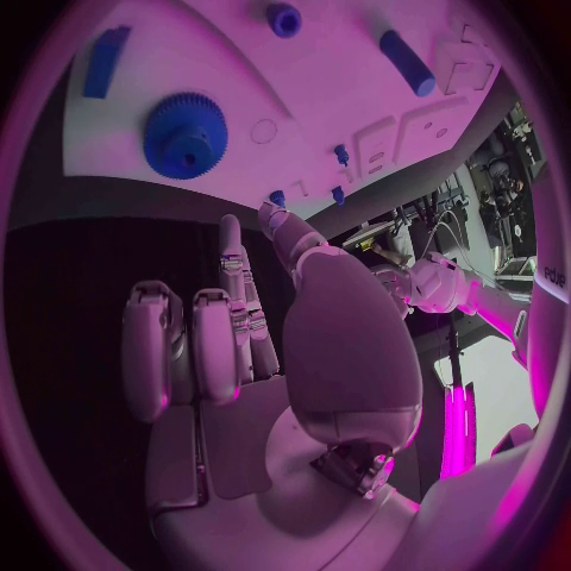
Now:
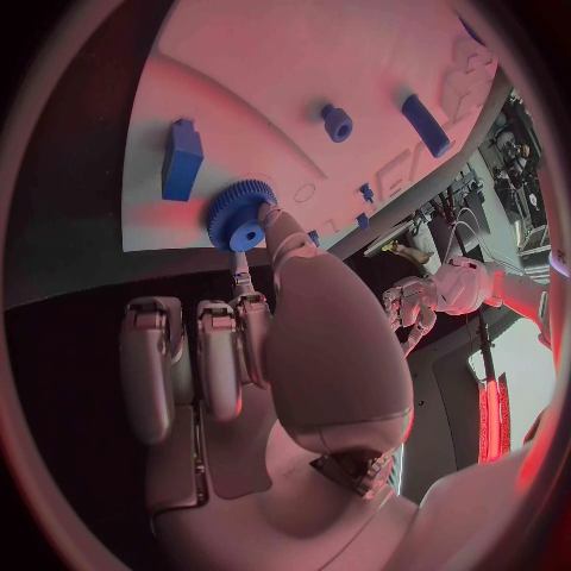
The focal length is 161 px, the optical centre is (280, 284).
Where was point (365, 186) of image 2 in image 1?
[341, 147]
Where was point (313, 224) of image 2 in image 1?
[279, 182]
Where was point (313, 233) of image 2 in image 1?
[279, 194]
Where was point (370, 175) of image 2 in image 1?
[347, 134]
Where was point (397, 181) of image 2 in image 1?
[379, 154]
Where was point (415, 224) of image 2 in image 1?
[396, 225]
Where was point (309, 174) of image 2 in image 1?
[268, 105]
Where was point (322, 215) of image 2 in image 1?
[289, 172]
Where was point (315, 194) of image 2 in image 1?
[278, 137]
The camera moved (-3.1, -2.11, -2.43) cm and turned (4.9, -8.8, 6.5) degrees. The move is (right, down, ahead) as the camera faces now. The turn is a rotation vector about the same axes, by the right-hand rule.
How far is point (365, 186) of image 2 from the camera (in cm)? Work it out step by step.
In image 1: (341, 147)
Lens distortion: too large to triangulate
Estimated depth ≈ 17.6 cm
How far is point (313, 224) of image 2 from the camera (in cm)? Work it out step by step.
In image 1: (279, 182)
Lens distortion: too large to triangulate
Estimated depth ≈ 22.1 cm
